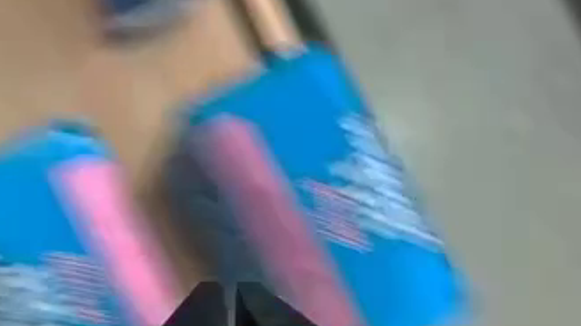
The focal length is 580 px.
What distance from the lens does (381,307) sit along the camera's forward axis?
0.129 m

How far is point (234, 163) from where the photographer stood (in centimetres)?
12.8

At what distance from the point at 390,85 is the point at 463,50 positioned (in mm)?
193

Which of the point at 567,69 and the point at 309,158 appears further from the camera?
the point at 567,69

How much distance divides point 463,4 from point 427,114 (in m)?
0.269

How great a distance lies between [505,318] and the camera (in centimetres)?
123.2

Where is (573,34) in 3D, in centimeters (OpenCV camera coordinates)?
(61.1, -27.8, 142.9)

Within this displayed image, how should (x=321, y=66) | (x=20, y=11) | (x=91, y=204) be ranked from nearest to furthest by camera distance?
(x=91, y=204), (x=321, y=66), (x=20, y=11)

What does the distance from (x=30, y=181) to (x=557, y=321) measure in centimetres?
133.5

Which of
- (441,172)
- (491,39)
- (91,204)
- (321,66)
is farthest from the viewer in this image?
(491,39)

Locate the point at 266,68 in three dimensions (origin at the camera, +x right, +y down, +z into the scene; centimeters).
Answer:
(-0.6, -2.2, 13.6)

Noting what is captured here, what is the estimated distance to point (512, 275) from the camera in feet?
4.121

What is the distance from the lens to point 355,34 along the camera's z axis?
1261mm

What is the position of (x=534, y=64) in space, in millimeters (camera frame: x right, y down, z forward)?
(516, -208, 1382)

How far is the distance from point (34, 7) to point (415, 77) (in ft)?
3.633

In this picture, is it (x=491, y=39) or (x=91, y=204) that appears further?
(x=491, y=39)

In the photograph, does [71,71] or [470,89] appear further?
[470,89]

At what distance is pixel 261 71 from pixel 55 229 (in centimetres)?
5.8

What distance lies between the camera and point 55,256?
111 millimetres

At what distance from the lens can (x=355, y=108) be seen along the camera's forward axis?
0.451 ft

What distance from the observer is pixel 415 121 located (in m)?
1.261

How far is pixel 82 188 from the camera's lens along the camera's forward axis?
0.381ft

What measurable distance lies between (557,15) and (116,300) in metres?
1.493
